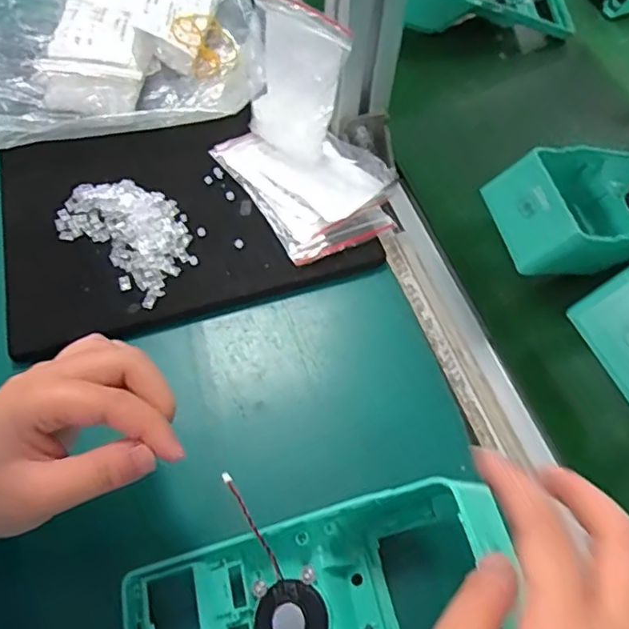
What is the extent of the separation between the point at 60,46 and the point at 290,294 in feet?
0.86

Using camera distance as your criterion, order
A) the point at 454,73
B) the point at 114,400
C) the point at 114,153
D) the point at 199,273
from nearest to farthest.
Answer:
the point at 114,400 < the point at 199,273 < the point at 114,153 < the point at 454,73

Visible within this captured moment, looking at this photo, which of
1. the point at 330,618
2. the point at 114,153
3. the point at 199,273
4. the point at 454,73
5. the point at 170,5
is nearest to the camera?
the point at 330,618

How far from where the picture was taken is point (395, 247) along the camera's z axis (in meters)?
0.42

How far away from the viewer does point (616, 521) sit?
0.715 ft

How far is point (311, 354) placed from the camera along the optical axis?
375mm

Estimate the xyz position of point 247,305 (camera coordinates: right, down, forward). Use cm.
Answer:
(-4.4, -0.6, 38.4)

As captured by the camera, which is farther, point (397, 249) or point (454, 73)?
point (454, 73)

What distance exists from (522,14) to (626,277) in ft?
1.01

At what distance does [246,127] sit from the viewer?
1.473ft

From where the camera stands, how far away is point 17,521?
0.24 m

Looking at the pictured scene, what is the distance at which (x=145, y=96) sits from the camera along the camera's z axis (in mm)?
470

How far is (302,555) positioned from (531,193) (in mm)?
268

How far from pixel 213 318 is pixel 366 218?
0.12 m

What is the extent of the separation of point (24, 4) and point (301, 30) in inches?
11.82

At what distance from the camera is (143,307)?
377mm

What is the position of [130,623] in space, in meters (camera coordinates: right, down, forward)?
(-0.089, 0.149, 0.295)

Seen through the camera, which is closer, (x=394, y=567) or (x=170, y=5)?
(x=394, y=567)

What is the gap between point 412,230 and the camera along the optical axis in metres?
0.43

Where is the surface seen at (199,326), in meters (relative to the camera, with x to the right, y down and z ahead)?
(-0.073, 0.008, 0.376)

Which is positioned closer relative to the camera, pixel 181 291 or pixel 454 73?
pixel 181 291

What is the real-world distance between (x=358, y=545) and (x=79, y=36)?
400 mm

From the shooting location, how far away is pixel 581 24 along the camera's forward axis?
22.94 inches
